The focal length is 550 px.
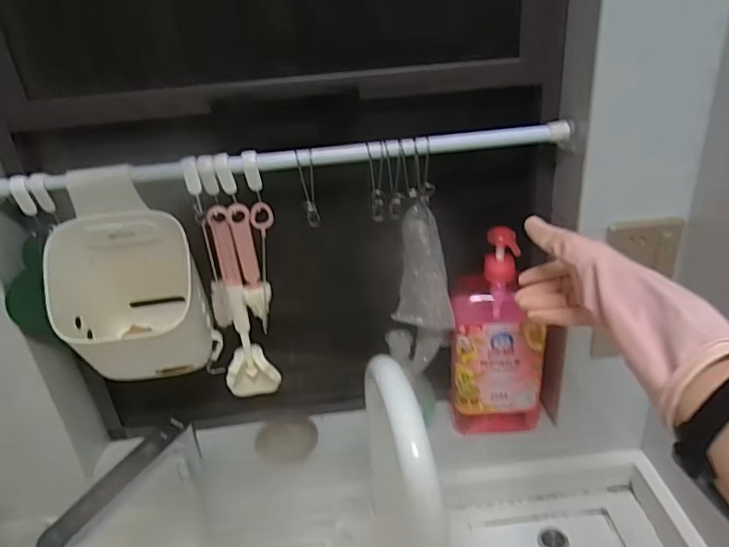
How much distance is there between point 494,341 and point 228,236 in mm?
339

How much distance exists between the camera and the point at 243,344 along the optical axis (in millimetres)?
694

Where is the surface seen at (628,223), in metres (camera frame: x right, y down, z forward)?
(0.295, -0.056, 0.609)

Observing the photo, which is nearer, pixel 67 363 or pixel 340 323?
pixel 67 363

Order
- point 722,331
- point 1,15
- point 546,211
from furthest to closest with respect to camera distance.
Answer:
1. point 546,211
2. point 1,15
3. point 722,331

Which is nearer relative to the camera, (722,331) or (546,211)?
(722,331)

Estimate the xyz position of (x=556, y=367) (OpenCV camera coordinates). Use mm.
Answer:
(248, 121, 706)

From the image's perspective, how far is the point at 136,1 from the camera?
1.873ft

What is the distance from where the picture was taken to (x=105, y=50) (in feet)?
1.886

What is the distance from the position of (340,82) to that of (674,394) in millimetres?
428

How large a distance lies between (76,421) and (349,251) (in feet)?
1.373

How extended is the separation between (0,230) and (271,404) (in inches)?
15.44

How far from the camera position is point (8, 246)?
0.615 m

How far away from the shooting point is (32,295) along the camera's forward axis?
2.036 feet

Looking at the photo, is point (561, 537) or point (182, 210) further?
point (561, 537)

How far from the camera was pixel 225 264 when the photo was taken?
0.641 meters

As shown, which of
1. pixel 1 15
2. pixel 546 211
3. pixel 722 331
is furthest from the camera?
pixel 546 211

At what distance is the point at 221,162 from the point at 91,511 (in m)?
0.363

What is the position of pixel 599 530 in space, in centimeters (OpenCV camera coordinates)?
(31.5, 34.4, 73.1)

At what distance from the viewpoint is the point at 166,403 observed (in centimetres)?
76.8

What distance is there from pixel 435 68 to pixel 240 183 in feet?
0.812

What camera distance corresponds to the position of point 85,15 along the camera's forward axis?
556mm

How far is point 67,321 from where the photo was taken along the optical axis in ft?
2.075
